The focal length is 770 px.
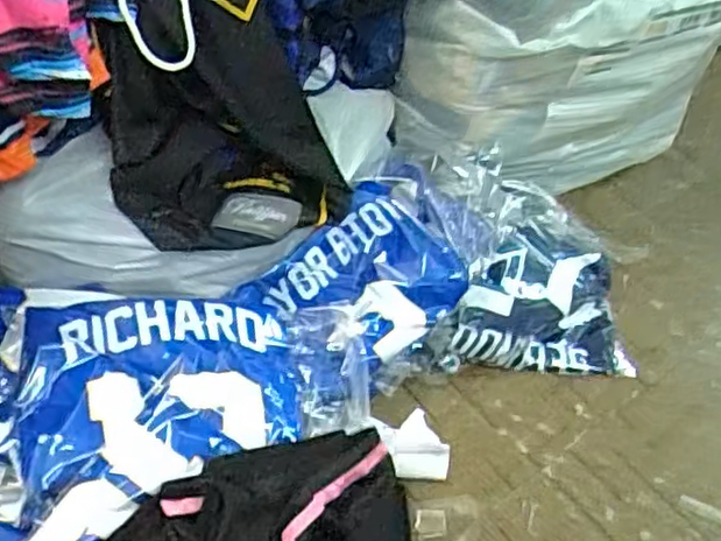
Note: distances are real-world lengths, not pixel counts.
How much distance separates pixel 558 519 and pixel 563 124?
0.495 metres

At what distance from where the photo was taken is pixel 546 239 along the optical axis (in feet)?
3.124

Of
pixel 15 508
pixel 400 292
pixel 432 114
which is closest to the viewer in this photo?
pixel 15 508

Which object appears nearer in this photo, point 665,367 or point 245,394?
point 245,394

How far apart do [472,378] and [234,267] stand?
30.5 centimetres

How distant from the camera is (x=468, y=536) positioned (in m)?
0.770

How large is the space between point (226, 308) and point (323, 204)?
0.153 m

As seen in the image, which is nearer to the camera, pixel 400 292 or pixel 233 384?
pixel 233 384

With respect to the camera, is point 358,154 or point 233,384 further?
point 358,154

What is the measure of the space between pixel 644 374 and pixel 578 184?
332mm

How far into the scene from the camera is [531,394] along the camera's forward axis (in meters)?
0.899

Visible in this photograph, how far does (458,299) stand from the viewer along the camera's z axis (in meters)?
0.864

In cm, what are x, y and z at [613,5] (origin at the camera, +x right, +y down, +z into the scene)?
(27.9, -29.2, 84.8)

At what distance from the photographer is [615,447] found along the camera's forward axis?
0.852 m

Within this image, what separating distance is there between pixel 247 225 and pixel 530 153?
42.3 centimetres

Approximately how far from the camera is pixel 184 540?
64.6 centimetres

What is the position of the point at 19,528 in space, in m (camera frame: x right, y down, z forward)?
(-0.304, 0.230, 0.681)

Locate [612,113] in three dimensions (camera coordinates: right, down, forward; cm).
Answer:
(33.8, -21.1, 103.2)

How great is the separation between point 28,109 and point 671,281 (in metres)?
0.812

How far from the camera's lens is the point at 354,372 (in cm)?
83.2

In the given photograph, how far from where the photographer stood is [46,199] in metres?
0.775

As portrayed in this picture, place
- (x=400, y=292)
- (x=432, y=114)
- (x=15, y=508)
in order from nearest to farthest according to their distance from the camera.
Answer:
(x=15, y=508), (x=400, y=292), (x=432, y=114)

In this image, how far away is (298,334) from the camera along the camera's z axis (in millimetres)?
848
